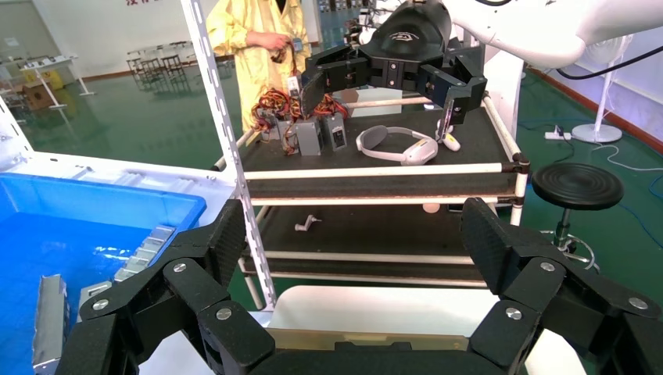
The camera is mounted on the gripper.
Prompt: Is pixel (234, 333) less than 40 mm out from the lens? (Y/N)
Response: N

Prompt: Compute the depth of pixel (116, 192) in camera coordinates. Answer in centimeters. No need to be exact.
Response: 53 cm

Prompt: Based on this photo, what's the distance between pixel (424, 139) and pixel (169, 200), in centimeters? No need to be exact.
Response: 92 cm

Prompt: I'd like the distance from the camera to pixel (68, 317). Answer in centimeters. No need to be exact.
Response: 40 cm

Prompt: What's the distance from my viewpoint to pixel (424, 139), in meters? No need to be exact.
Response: 1.21 m

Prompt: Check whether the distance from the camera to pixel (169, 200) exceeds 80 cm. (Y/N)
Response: N

